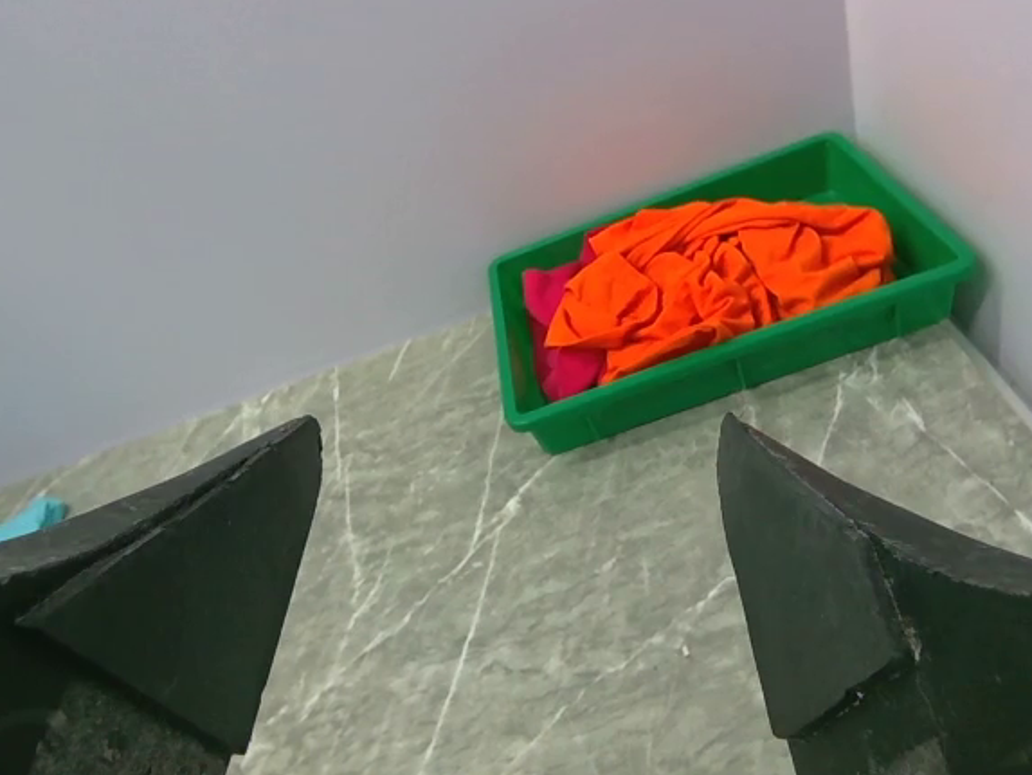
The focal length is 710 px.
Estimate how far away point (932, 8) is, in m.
0.488
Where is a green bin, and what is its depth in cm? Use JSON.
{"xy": [823, 168], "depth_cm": 69.9}
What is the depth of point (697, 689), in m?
0.424
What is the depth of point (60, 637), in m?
0.070
